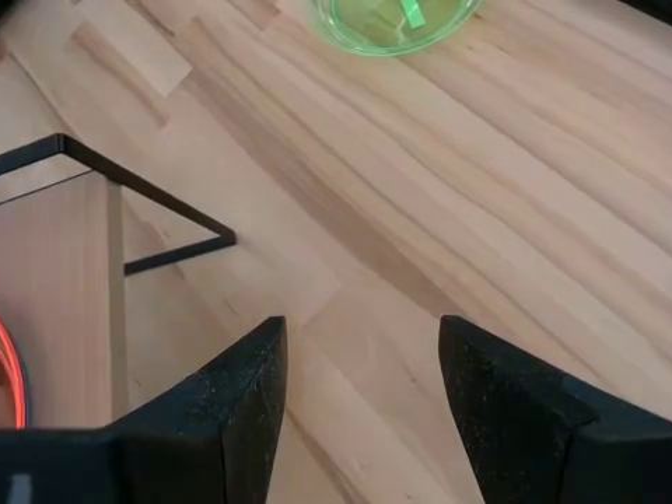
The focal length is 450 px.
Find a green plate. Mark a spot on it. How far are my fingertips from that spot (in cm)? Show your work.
Where the fingertips would meet: at (368, 332), depth ≈ 10.9 cm
Green plate: at (374, 27), depth ≈ 39.9 cm
Ahead = object depth − fingertip depth = 39.9 − 10.9 = 29.0 cm
Right of the fingertips ≈ 3.3 cm
Down from the fingertips ≈ -22.1 cm
Distance = √(ahead² + right² + down²) = √(29.0² + 3.3² + (-22.1)²) = 36.6 cm
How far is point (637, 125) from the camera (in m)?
0.314
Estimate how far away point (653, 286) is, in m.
0.285
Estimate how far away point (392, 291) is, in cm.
33.2
